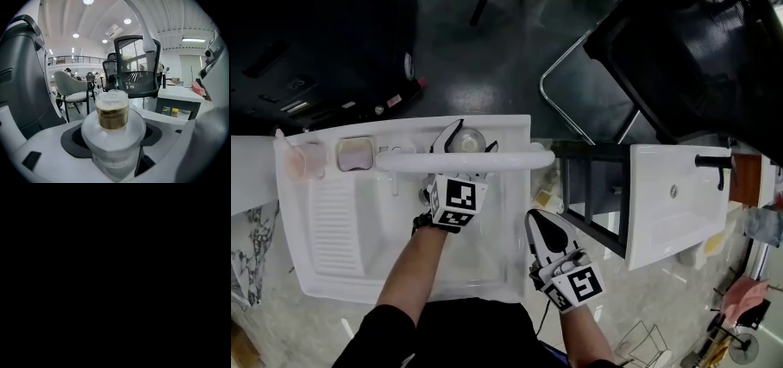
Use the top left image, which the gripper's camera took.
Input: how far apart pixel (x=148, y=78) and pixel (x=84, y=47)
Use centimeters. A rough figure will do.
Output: 671 cm
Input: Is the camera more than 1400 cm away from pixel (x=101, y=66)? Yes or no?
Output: no
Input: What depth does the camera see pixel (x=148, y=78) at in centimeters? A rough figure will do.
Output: 52 cm
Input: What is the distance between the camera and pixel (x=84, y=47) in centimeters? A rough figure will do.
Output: 424 cm
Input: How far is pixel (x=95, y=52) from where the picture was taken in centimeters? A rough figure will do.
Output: 510 cm
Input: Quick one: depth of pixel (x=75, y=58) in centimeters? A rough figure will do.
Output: 394 cm
